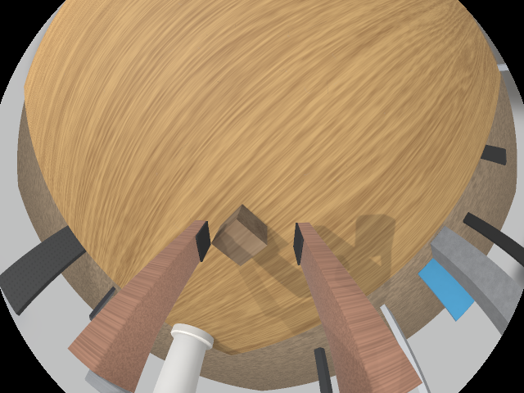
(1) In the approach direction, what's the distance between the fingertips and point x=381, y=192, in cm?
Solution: 3.5 centimetres
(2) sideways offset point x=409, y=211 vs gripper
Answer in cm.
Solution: right by 19.5 centimetres
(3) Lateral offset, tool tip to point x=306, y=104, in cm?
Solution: right by 4.7 centimetres
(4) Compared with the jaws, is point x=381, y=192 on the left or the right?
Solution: right
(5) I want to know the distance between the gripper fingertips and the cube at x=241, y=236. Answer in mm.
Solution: 10 millimetres
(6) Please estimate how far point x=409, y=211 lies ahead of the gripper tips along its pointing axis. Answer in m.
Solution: 0.035 metres
